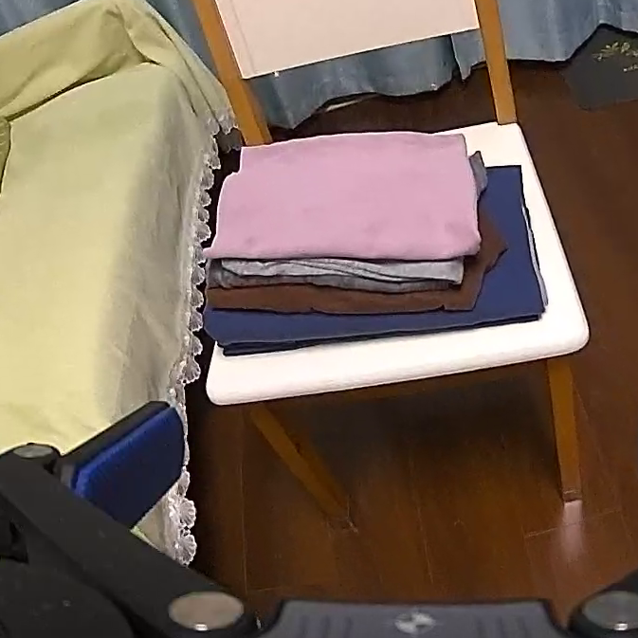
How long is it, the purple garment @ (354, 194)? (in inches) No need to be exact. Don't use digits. Ten inches.
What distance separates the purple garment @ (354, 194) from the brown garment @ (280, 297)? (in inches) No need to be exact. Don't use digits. Five inches.
